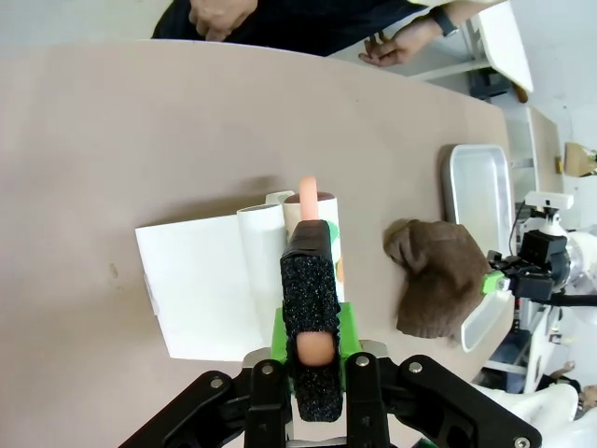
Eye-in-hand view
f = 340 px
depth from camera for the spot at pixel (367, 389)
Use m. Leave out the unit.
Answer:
0.095
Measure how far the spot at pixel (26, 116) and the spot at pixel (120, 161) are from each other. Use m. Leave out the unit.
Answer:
0.079
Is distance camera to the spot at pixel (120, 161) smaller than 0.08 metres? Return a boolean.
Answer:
False
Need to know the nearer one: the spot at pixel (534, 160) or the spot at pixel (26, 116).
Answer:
spot at pixel (26, 116)
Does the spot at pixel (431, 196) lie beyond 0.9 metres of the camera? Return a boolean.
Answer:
False
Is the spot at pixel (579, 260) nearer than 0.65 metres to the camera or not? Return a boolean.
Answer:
True
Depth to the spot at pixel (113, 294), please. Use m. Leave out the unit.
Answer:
0.207
